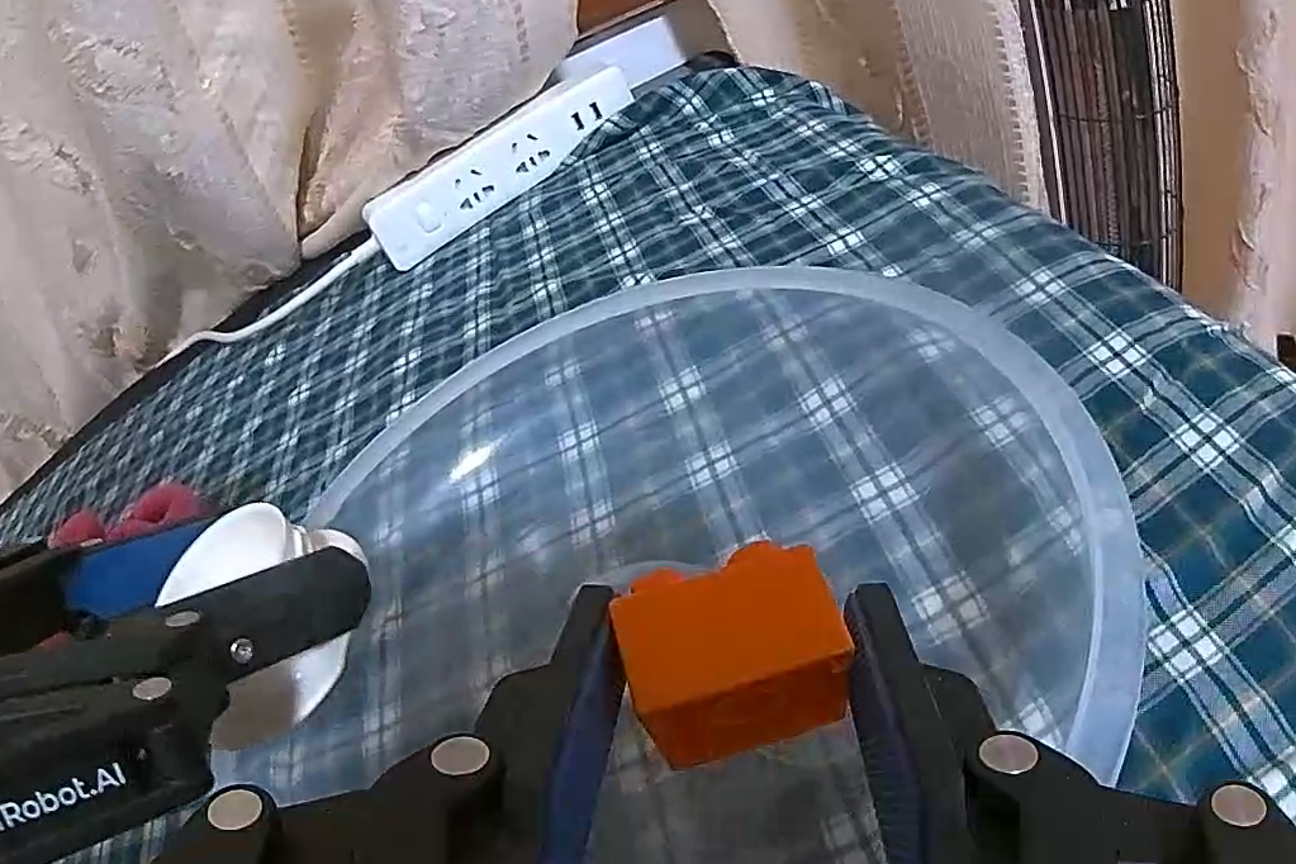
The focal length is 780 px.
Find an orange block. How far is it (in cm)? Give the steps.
Pixel: (739, 659)
Endpoints: (629, 683), (842, 619)
Size in pixels = √((842 − 629)² + (683 − 619)²) = 222 px
Actual size ≈ 3.1 cm
Depth = focal length × actual size ÷ size in pixels = 780 × 3.1 ÷ 222 = 10.9 cm
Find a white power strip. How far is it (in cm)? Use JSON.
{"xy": [521, 150], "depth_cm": 45.3}
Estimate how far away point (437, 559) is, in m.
0.235
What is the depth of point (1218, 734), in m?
0.118
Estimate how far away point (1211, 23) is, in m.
0.582
